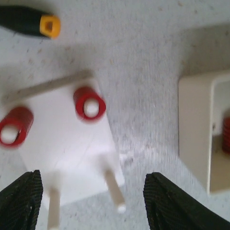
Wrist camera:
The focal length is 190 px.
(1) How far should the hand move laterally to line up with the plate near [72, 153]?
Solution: left by 3.0 centimetres
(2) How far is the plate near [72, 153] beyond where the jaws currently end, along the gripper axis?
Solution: 12.9 centimetres
